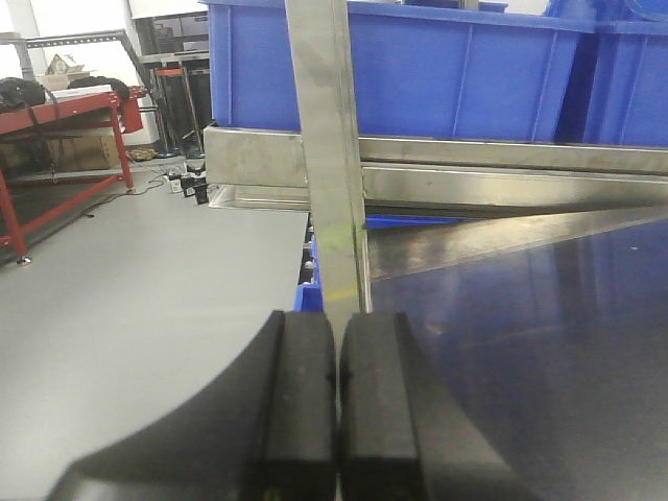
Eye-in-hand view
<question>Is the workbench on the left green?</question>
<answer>No, it's red.</answer>
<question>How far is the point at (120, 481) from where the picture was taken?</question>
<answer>The depth is 5.7 centimetres.</answer>
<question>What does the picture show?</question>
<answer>A workshop-like space with a grey floor, a red workbench on the left, large blue panels at the back, a metal post in the middle and dark gripper fingers at the bottom.</answer>
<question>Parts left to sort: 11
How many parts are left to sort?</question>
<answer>There are 11 parts left to sort.</answer>
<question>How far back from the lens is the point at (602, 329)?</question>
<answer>About 37.3 centimetres.</answer>
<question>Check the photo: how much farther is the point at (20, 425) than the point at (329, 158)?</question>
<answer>By about 81.3 centimetres.</answer>
